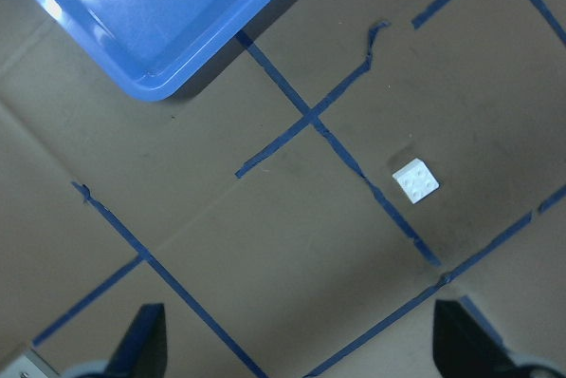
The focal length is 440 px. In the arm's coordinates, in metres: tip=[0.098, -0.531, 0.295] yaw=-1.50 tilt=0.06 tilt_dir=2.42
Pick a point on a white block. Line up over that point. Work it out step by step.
White block: pixel (415, 179)
Going straight down, the gripper lands at: (289, 170)
Gap right in the picture ≈ 0.129 m
Gap up in the picture ≈ -0.010 m
Picture right, in the arm's axes = (cos(yaw), sin(yaw)) = (cos(-1.50), sin(-1.50)) = (0.071, -0.997)
Picture up, in the arm's axes = (-sin(yaw), cos(yaw)) = (0.997, 0.071)
Move = gap right * picture right + gap up * picture up = 0.129 * (0.071, -0.997) + (-0.010) * (0.997, 0.071) = (-0.001, -0.129) m
Goal = tip + move = (0.098, -0.531) + (-0.001, -0.129) = (0.097, -0.660) m
Length of the move = sqrt((-0.001)^2 + (-0.129)^2) = 0.129 m
Lined up before the move (within 0.02 m)? 0.129 >= 0.02, so no
